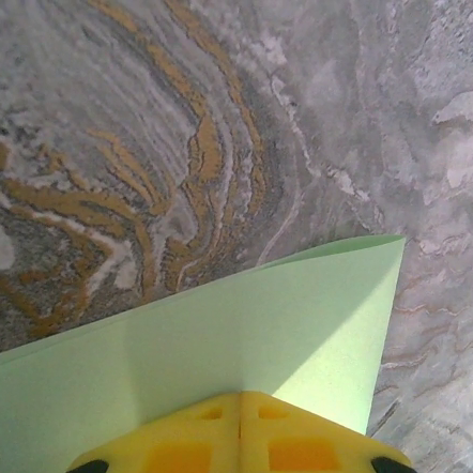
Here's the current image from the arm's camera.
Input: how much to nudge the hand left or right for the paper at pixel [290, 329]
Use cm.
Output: right by 1.2
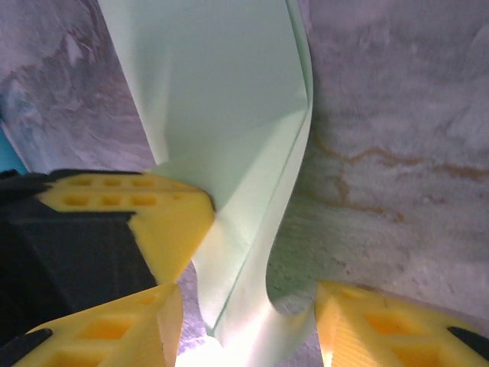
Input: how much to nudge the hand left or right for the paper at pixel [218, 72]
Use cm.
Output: left by 1.1
